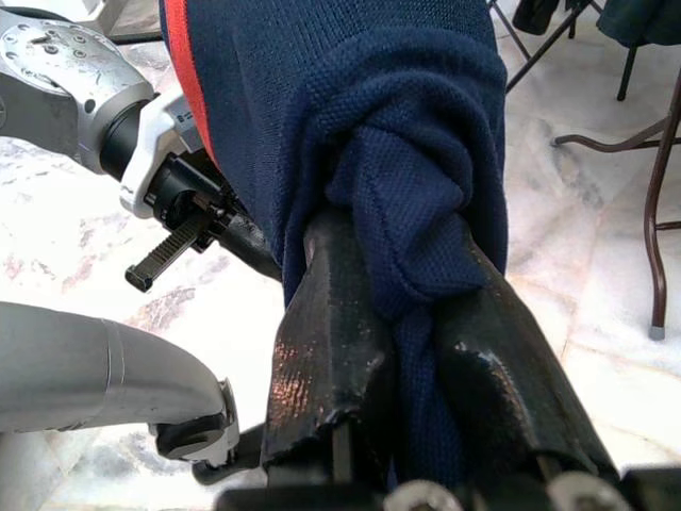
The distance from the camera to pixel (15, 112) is 8.6 in.
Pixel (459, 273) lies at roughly 2.4 in from the camera.
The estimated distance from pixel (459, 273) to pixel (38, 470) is 41.3 in.
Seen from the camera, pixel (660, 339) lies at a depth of 32.4 in.
